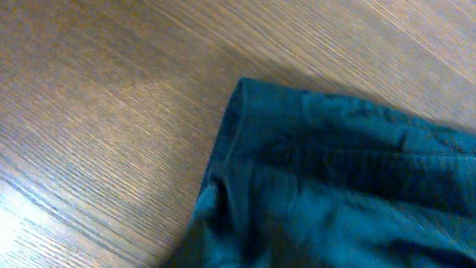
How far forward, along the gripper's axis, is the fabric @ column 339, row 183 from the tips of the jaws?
approximately 81 millimetres
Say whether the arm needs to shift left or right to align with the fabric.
right
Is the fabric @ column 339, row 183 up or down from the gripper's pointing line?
down
